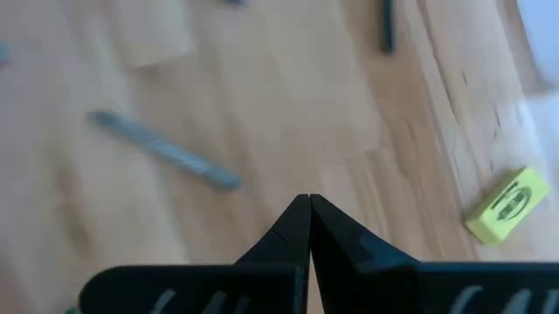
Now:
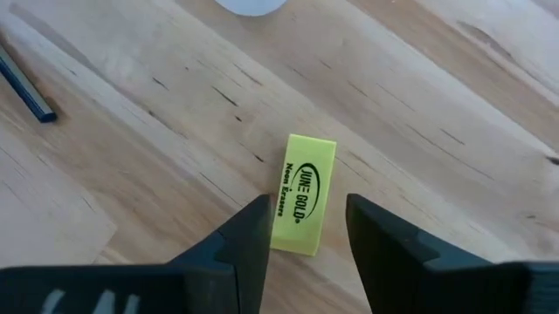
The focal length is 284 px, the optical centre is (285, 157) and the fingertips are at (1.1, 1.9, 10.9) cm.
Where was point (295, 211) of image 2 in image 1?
[501, 212]
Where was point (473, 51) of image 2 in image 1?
out of view
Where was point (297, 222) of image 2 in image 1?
[497, 220]
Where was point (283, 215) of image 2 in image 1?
[493, 209]
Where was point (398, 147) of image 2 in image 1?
out of view
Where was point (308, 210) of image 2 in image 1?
[509, 216]
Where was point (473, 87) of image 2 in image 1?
out of view
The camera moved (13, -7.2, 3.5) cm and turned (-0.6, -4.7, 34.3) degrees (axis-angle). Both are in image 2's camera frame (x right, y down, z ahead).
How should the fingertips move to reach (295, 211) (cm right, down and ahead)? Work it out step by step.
Same point in image 1: (501, 212)
Lens distortion: small
Without the rotation = (501, 212) rotated by (0.6, 4.7, -34.3) degrees = (531, 65)
Parallax in x = 531 − 295 = 236 px
Pixels from centre = 531 − 285 = 246 px
Depth = (focal length × move right − pixels from centre × move ahead) / parallax = (284 × 13 − 246 × 3.5) / 236 = (3692 − 861) / 236 = 2831 / 236 = 12.0 cm
Right of the camera = (x − centre x) × depth / focal length = (295 − 285) × 12.0 / 284 = 0.4 cm
Down from the camera = (y − centre y) × depth / focal length = (211 − 157) × 12.0 / 284 = 2.3 cm
Offset = (right, down, depth) − fingertips = (0.4, 2.3, 12.0) − (1.1, 1.9, 10.9) = (-0.7, 0.4, 1.1) cm
Is that point where the fingertips would close? maybe
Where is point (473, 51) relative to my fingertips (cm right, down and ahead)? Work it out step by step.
Same point in image 1: out of view, so can't triangulate
Estimated depth ≈ 11.9 cm
Right of the camera = (x − centre x) × depth / focal length = (473 − 285) × 11.9 / 284 = 7.9 cm
Down from the camera = (y − centre y) × depth / focal length = (51 − 157) × 11.9 / 284 = -4.4 cm
Offset = (right, down, depth) − fingertips = (7.9, -4.4, 11.9) − (1.1, 1.9, 10.9) = (6.8, -6.3, 1.0) cm
Is that point where the fingertips would close? no
